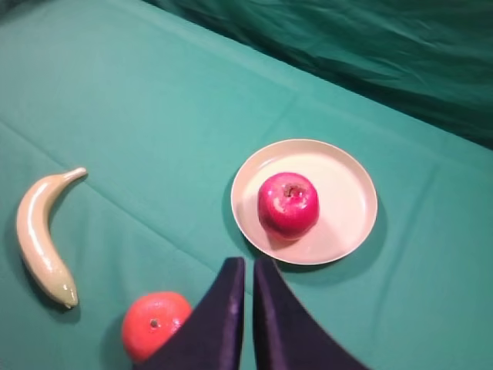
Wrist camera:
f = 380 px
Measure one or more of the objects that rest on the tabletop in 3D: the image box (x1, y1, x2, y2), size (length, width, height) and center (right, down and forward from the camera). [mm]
- yellow banana: [16, 167, 87, 308]; [188, 72, 36]; [-242, 63, 481] mm

